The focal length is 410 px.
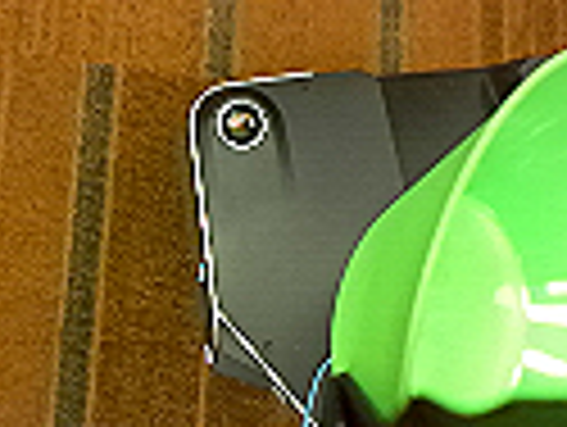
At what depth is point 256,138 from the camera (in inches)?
18.02

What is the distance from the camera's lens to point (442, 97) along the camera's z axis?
0.54 m

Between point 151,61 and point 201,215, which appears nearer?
point 201,215

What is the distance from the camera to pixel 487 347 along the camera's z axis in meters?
0.17

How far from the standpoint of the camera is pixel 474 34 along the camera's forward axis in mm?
863

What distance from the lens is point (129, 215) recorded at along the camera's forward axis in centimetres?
69.6

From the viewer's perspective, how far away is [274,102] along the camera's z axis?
0.47 m

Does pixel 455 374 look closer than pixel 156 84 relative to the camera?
Yes

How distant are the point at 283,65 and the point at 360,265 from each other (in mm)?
690

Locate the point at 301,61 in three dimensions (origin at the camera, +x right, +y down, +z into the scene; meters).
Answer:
(0.034, -0.289, 0.780)

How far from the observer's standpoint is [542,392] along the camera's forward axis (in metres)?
0.17

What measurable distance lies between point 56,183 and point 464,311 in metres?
0.69

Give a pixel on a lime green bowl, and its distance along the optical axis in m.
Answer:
(519,261), 0.177 m

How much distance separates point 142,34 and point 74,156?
0.24 metres

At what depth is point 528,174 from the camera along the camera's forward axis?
0.558 feet

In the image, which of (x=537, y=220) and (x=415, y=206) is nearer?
(x=415, y=206)

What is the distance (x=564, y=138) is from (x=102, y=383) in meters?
0.72

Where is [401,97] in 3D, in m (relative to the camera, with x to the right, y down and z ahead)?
(0.153, -0.150, 0.534)
